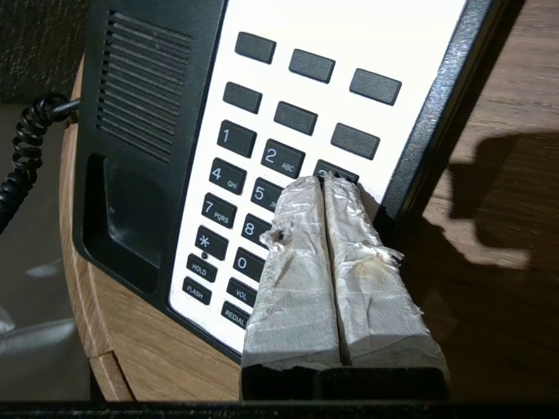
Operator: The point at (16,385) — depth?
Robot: 50.2 cm
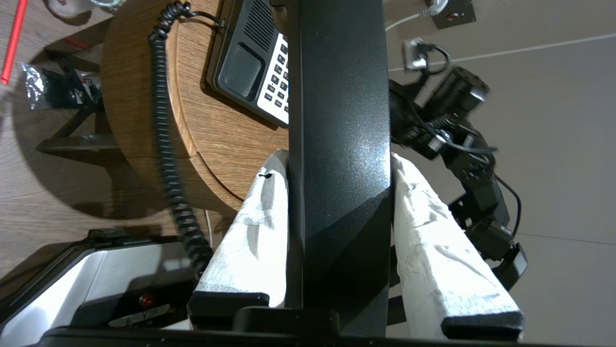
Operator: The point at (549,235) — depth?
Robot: 78.5 cm
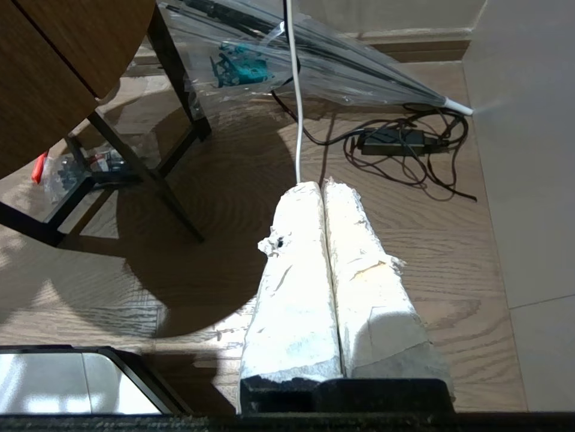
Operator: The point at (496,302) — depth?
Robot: 62.1 cm
